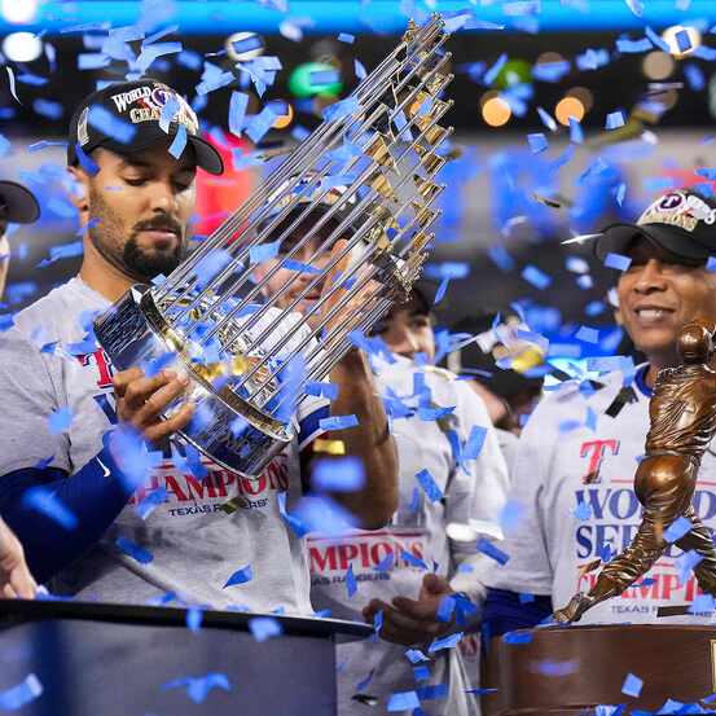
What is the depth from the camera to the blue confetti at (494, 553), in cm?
515.2
